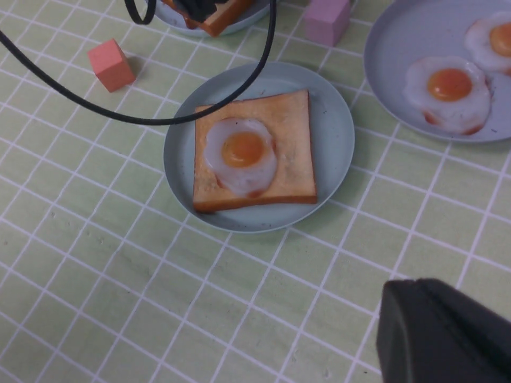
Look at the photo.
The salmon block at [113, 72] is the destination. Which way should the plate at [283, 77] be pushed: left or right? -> Left
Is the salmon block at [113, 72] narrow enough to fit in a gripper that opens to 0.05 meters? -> Yes
